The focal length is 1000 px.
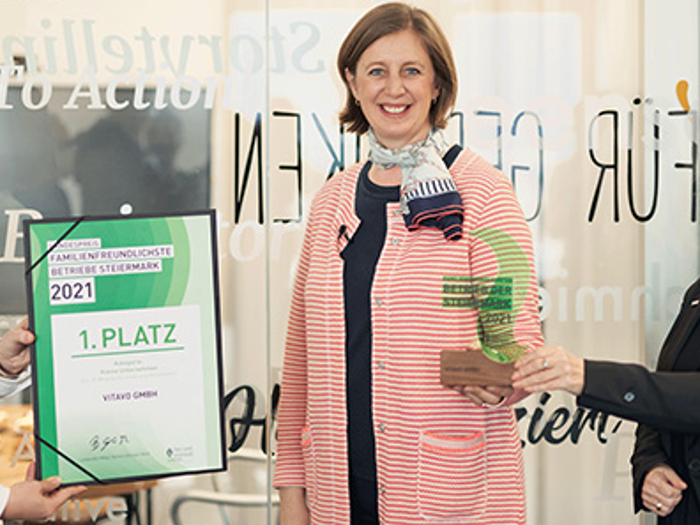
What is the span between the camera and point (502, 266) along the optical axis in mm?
1941

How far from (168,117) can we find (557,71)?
1144 millimetres

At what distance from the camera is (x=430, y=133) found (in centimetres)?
209

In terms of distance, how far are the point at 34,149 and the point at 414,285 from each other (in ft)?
4.73

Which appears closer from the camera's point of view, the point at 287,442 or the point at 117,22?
the point at 287,442

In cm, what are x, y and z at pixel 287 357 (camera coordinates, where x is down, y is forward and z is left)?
(22, 225, 14)

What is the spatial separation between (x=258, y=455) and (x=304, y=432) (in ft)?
2.64

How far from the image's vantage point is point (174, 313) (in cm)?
216

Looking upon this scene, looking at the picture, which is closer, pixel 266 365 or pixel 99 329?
pixel 99 329

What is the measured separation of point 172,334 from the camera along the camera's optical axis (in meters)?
2.15

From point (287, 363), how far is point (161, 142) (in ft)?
3.12

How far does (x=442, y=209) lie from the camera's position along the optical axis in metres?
1.93

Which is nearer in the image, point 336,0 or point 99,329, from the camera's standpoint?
point 99,329

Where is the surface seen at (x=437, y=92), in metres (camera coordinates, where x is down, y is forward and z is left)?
(-0.36, 2.12, -0.18)

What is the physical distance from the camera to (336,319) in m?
2.01

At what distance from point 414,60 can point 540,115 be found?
0.98 meters

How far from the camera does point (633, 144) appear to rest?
2.98 meters

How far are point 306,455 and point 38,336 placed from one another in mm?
622

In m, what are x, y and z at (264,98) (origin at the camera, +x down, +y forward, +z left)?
(-0.48, 2.89, 0.25)

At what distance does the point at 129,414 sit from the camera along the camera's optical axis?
2.11 m

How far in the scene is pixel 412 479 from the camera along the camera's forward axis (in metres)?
1.92
